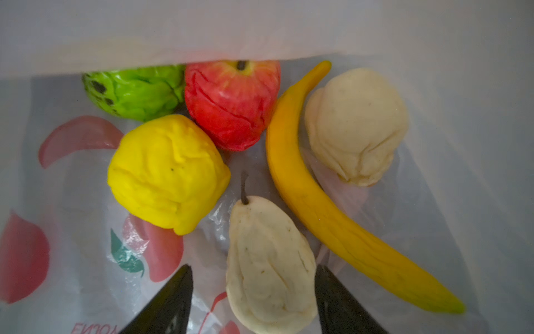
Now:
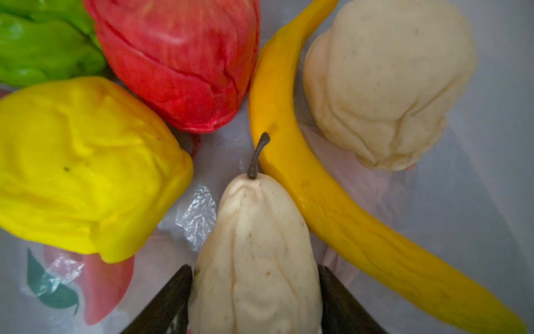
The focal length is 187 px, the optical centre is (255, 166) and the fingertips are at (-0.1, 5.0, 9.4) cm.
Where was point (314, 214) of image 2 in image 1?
[310, 218]
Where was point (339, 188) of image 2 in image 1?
[328, 199]
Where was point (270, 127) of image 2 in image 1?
[280, 151]
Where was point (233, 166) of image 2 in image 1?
[252, 177]
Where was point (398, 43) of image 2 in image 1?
[358, 109]
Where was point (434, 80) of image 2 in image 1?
[380, 133]
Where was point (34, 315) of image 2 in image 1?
[115, 275]
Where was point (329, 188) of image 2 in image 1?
[321, 199]
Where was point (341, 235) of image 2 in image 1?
[328, 233]
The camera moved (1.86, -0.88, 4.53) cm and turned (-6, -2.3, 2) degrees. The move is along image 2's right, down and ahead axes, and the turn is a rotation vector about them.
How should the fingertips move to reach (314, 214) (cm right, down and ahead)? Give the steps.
Match in image 1: (310, 218)
Lens distortion: small, but non-square pixels can throw off triangulation
Depth ≈ 9.9 cm
Right of the camera ≈ 3.1 cm
Down from the camera ≈ 2.4 cm
Offset = (right, down, depth) - fingertips = (3.1, 2.4, 9.9) - (-0.1, 5.0, 9.4) = (3.2, -2.6, 0.5) cm
Between the fingers? no
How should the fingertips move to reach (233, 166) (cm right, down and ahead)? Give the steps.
Match in image 1: (252, 177)
Lens distortion: small
With the camera's turn undone = (252, 177) rotated by (6, 2.3, -2) degrees = (260, 157)
Disparity in x = 260 - 233 = 27 px
Pixels from centre = 260 - 255 = 5 px
Depth = (focal length * move right - pixels from centre * move ahead) / disparity = (187 * 1.86 - 5 * 4.53) / 27 = (347.82 - 22.65) / 27 = 325.17 / 27 = 12.0 cm
Right of the camera = (x - centre x) * depth / focal length = (233 - 255) * 12.0 / 187 = -1.4 cm
Down from the camera = (y - centre y) * depth / focal length = (166 - 166) * 12.0 / 187 = 0.0 cm
Offset = (right, down, depth) - fingertips = (-1.4, 0.0, 12.0) - (-0.1, 5.0, 9.4) = (-1.3, -5.0, 2.6) cm
Between the fingers? no
